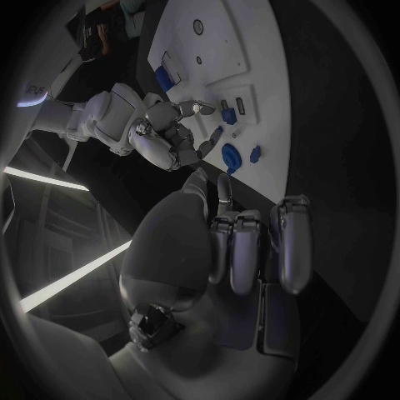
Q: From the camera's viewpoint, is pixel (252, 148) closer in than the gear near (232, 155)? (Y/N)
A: Y
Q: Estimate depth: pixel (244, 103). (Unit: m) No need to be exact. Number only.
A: 0.14
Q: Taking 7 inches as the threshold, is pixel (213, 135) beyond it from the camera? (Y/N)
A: Y
